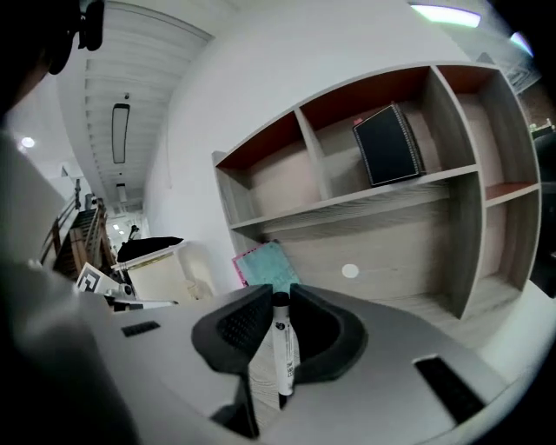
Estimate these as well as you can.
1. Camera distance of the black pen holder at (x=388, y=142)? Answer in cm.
about 15.1 cm
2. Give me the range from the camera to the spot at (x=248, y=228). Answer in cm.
about 46.2 cm
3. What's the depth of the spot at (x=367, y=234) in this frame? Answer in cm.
about 31.9 cm
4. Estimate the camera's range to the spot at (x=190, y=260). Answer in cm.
about 103.5 cm
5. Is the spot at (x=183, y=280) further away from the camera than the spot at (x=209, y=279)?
no
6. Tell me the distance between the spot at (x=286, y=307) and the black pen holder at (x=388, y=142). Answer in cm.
about 25.8 cm
